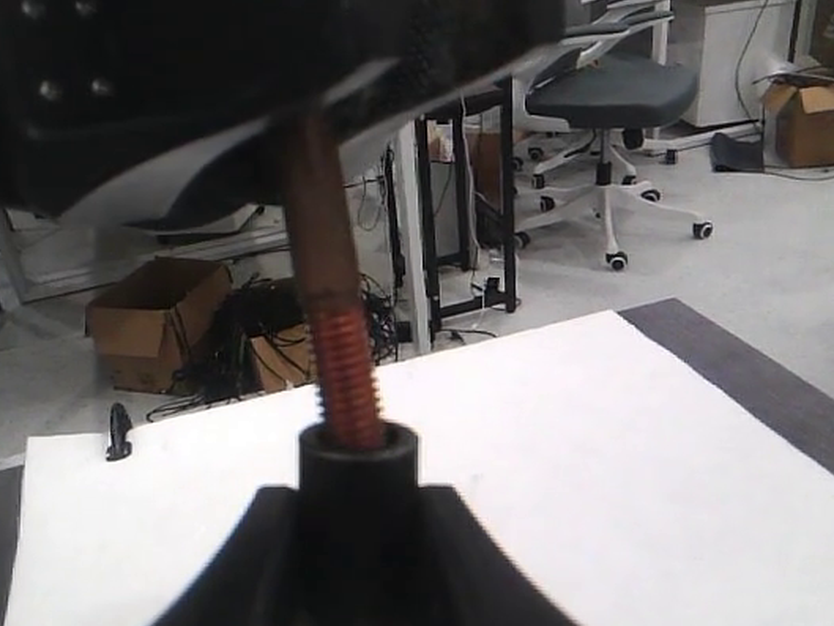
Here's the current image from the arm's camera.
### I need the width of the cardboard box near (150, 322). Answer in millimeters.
The cardboard box near (150, 322): about 423 mm.

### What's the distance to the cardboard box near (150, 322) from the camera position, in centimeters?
It's roughly 203.0 cm from the lens.

